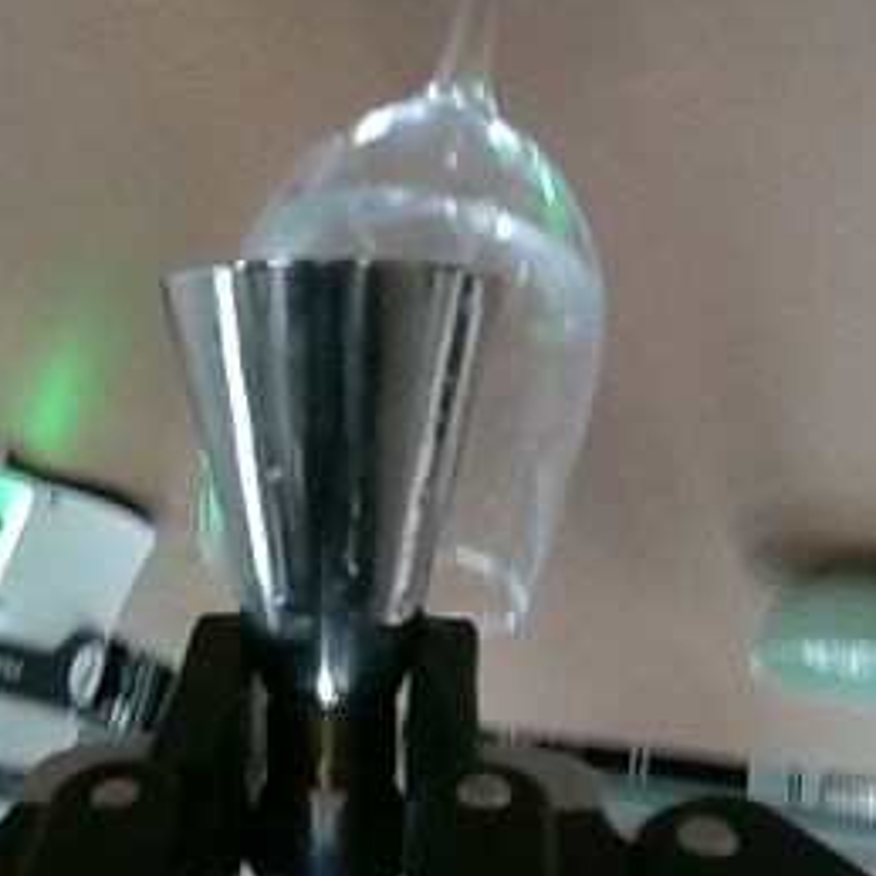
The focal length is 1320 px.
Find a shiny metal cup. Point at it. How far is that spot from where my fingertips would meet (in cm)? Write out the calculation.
Where the fingertips would meet: at (330, 743), depth ≈ 16.4 cm
Shiny metal cup: at (323, 366), depth ≈ 13.5 cm
Forward = object depth − fingertip depth = 13.5 − 16.4 = -2.9 cm
Right of the fingertips ≈ 0.1 cm
Down from the fingertips ≈ -5.0 cm
Straight-line distance = √(forward² + right² + down²) = √((-2.9)² + 0.1² + (-5.0)²) = 5.8 cm
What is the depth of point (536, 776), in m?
0.124
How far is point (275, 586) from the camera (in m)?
0.139
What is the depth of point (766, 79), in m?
0.405
